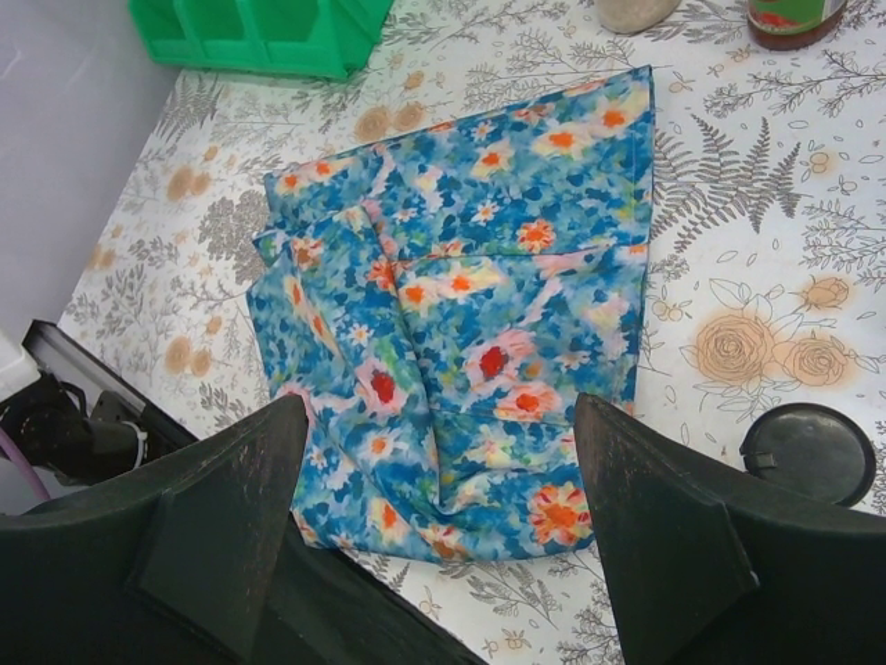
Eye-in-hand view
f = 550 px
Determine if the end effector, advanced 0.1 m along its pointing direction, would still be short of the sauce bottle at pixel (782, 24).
yes
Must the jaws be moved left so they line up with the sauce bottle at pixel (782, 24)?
no
